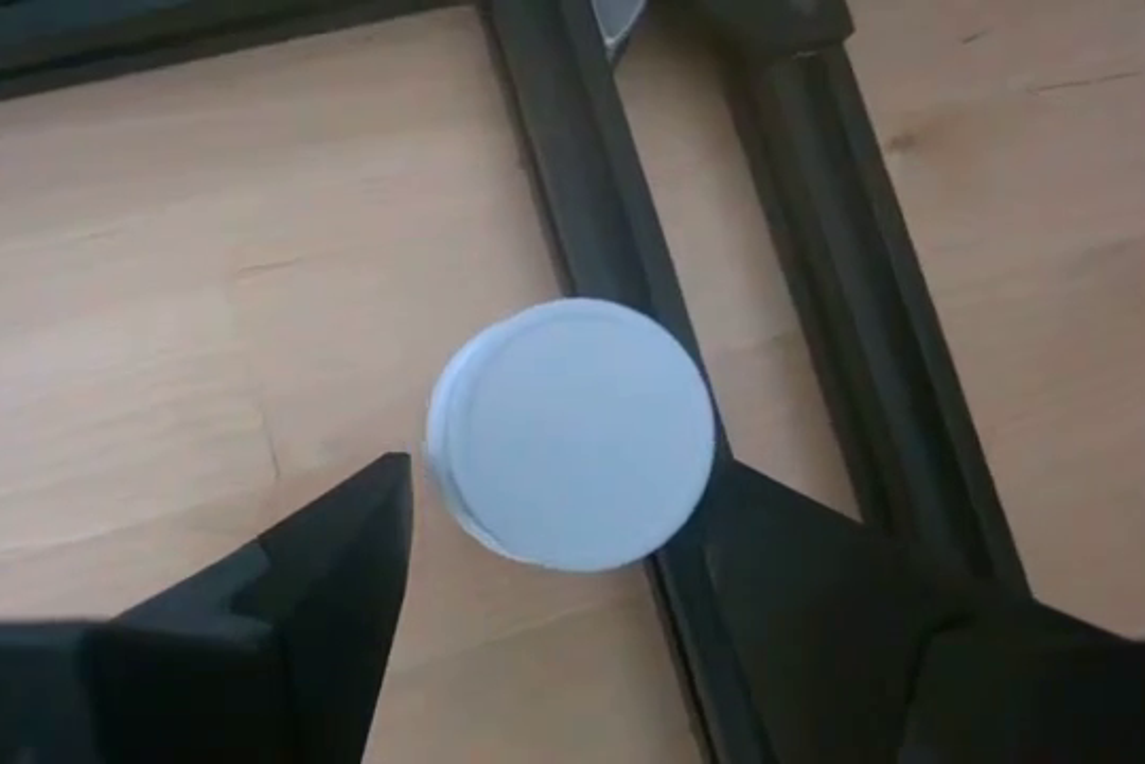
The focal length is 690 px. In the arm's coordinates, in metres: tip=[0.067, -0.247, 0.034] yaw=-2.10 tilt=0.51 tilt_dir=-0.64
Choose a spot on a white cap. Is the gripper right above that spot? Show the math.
White cap: at (666, 478)
Spot straight below the gripper: (561, 497)
Offset right in the image ≈ 0.011 m
Offset up in the image ≈ 0.003 m
Image right, in the arm's axes = (cos(yaw), sin(yaw)) = (cos(-2.10), sin(-2.10)) = (-0.505, -0.863)
Image up, in the arm's axes = (-sin(yaw), cos(yaw)) = (0.863, -0.505)
Move = offset right × image right + offset up × image up = 0.011 × (-0.505, -0.863) + 0.003 × (0.863, -0.505) = (-0.003, -0.011) m
New position = tip + move = (0.067, -0.247) + (-0.003, -0.011) = (0.064, -0.258) m
Distance to move = √((-0.003)² + (-0.011)²) = 0.011 m
Lined up (within 0.02 m)? 0.011 < 0.02, so yes
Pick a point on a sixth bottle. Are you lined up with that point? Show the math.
Sixth bottle: at (571, 433)
Spot straight below the gripper: (561, 497)
Offset right in the image ≈ -0.001 m
Offset up in the image ≈ 0.008 m
Image right, in the arm's axes = (cos(yaw), sin(yaw)) = (cos(-2.10), sin(-2.10)) = (-0.505, -0.863)
Image up, in the arm's axes = (-sin(yaw), cos(yaw)) = (0.863, -0.505)
Move = offset right × image right + offset up × image up = -0.001 × (-0.505, -0.863) + 0.008 × (0.863, -0.505) = (0.007, -0.003) m
New position = tip + move = (0.067, -0.247) + (0.007, -0.003) = (0.074, -0.250) m
Distance to move = √(0.007² + (-0.003)²) = 0.008 m
Lined up (within 0.02 m)? 0.008 < 0.02, so yes
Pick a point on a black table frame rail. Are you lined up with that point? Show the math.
Black table frame rail: at (603, 194)
Spot straight below the gripper: (561, 497)
Offset right in the image ≈ 0.015 m
Offset up in the image ≈ 0.064 m
Image right, in the arm's axes = (cos(yaw), sin(yaw)) = (cos(-2.10), sin(-2.10)) = (-0.505, -0.863)
Image up, in the arm's axes = (-sin(yaw), cos(yaw)) = (0.863, -0.505)
Move = offset right × image right + offset up × image up = 0.015 × (-0.505, -0.863) + 0.064 × (0.863, -0.505) = (0.048, -0.045) m
New position = tip + move = (0.067, -0.247) + (0.048, -0.045) = (0.115, -0.292) m
Distance to move = √(0.048² + (-0.045)²) = 0.066 m
Lined up (within 0.02 m)? 0.066 ≥ 0.02, so no
